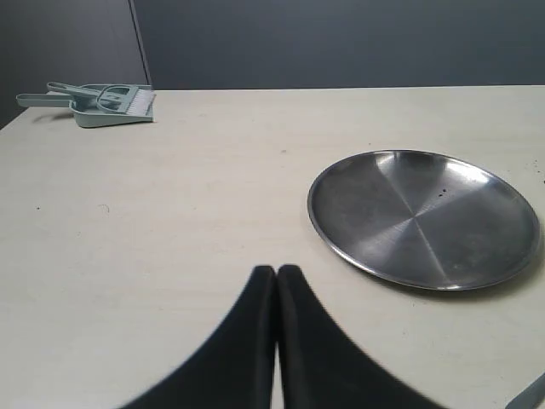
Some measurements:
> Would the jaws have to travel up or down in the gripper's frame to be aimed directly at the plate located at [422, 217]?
To aim directly at the plate located at [422, 217], the end effector must shift, in its own frame, down.
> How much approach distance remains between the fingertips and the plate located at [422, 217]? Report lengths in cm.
25 centimeters ahead.
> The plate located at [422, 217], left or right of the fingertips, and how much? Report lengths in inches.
Roughly 5 inches right for the plate located at [422, 217].
